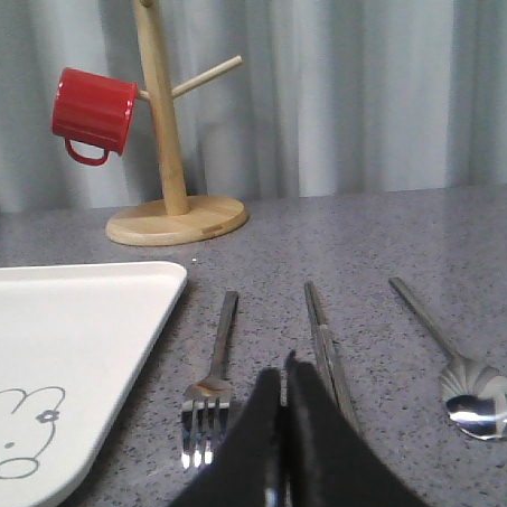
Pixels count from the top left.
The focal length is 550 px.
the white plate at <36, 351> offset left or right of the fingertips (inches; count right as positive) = -6.2
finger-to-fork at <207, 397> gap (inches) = 6.2
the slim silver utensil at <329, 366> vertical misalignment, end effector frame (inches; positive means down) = 3.9
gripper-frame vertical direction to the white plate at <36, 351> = down
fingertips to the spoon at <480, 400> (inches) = 7.2
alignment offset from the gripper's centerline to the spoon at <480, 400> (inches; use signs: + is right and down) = (3.7, 3.5)
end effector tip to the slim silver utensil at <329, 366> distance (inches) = 7.9
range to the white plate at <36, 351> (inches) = 13.9
